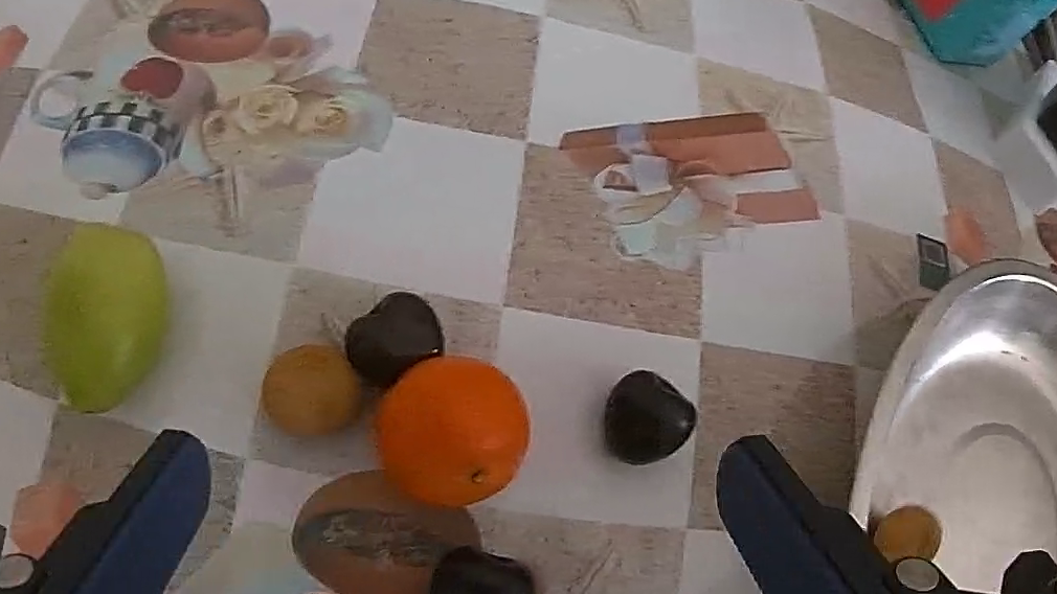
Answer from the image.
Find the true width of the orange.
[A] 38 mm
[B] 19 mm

A

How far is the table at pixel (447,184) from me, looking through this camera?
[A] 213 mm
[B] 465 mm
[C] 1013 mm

A

